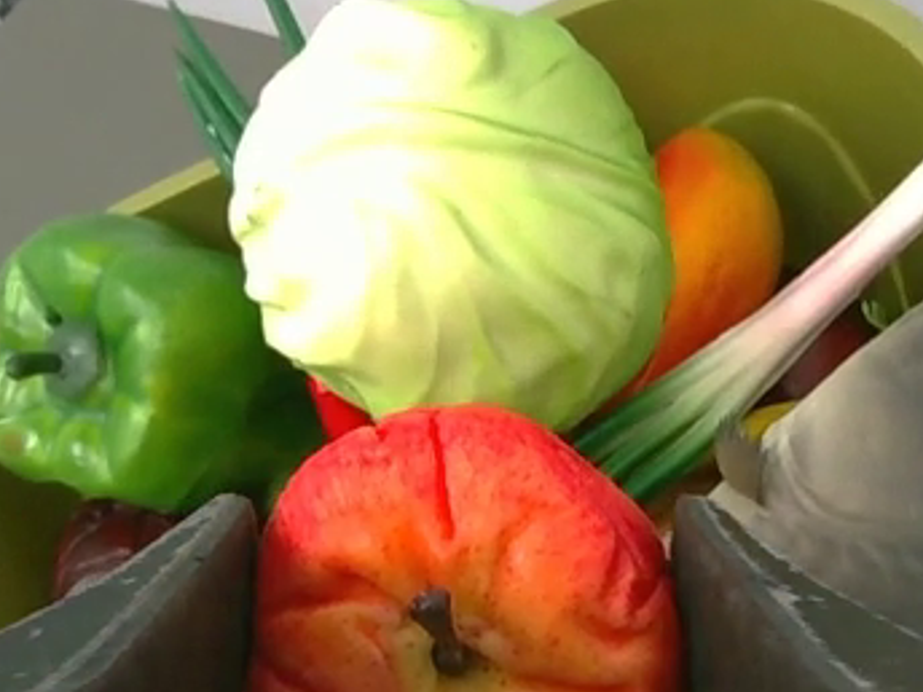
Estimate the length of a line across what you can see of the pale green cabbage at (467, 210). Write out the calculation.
Actual size ≈ 8.8 cm
Endpoints: (232, 196), (663, 222)
Size in the image = √((663 − 232)² + (222 − 196)²) = 432 px
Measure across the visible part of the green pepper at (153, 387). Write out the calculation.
Actual size ≈ 6.7 cm
Endpoints: (132, 503), (183, 234)
Size in the image = √((183 − 132)² + (503 − 234)²) = 274 px
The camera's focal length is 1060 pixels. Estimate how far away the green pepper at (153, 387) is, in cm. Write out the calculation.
Distance from the camera = focal length × actual size ÷ size in the image = 1060 × 6.7 ÷ 274 = 25.9 cm
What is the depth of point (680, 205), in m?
0.275
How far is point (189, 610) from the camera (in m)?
0.112
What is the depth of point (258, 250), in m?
0.212
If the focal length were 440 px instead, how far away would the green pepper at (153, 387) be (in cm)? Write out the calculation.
Distance from the camera = focal length × actual size ÷ size in the image = 440 × 6.7 ÷ 274 = 10.8 cm
